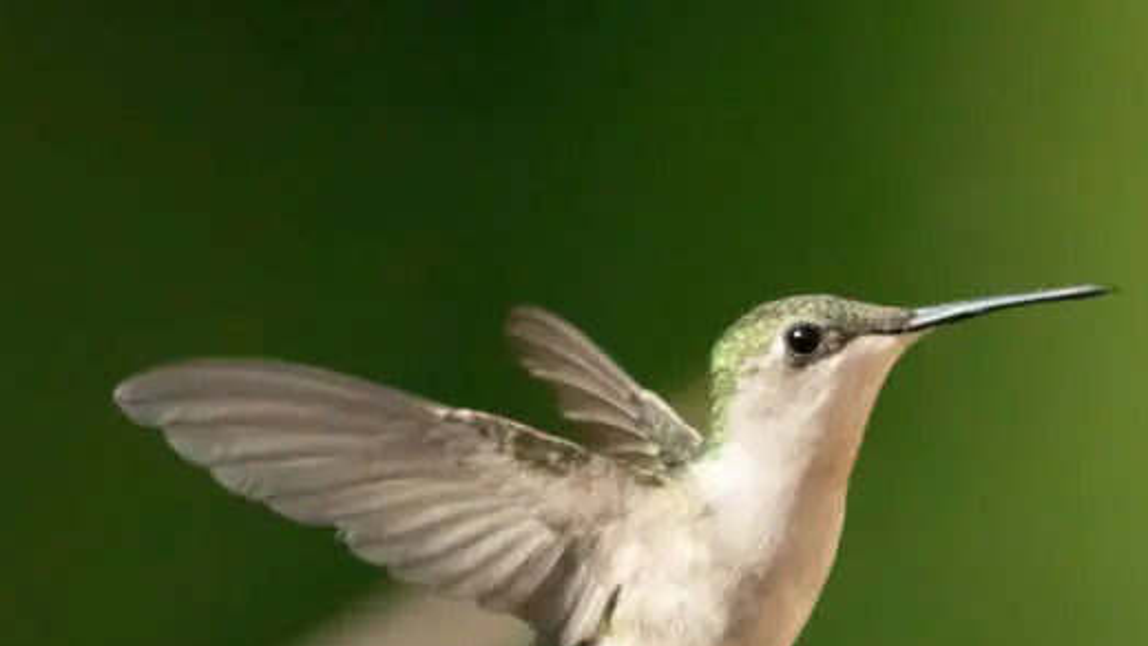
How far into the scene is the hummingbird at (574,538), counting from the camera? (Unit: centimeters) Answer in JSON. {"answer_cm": 21.9}
